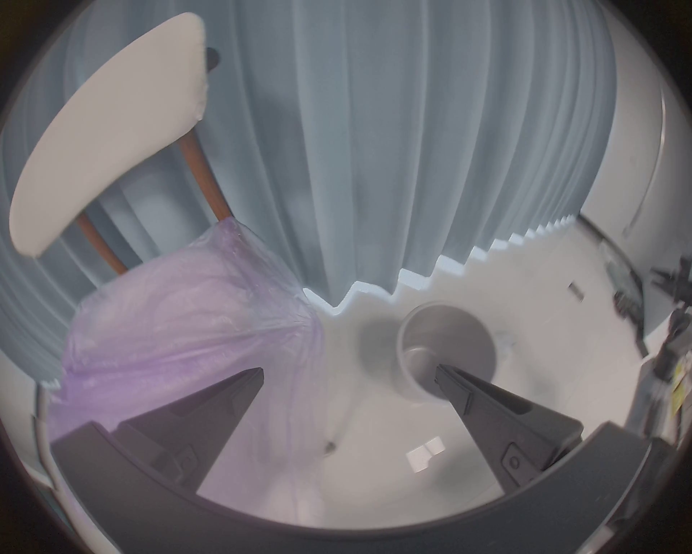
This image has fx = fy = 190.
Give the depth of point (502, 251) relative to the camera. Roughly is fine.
32 in.
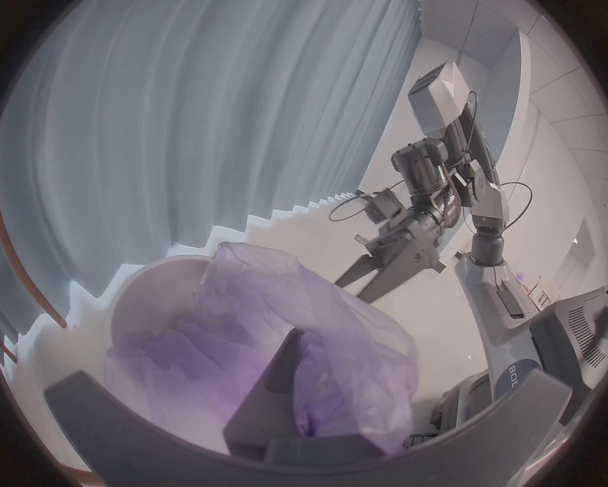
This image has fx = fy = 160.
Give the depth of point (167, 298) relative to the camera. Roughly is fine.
10 in.
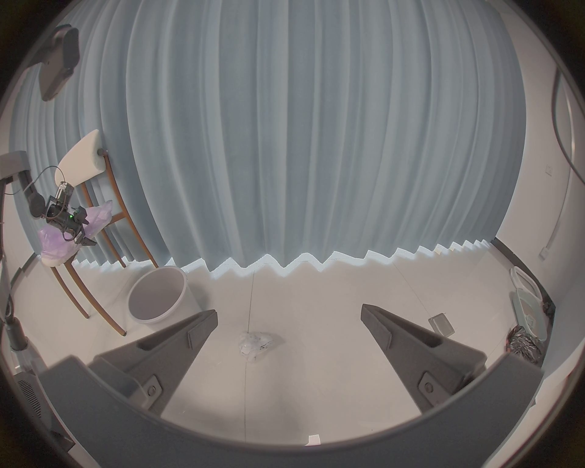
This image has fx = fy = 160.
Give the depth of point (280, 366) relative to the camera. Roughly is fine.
17 in.
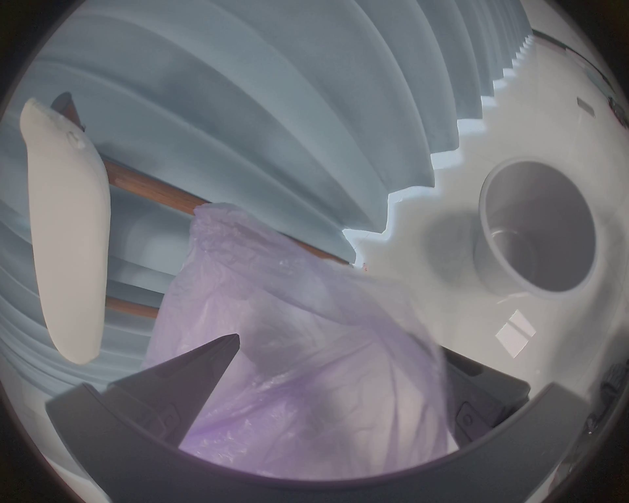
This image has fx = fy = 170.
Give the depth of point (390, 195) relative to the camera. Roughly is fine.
21 in.
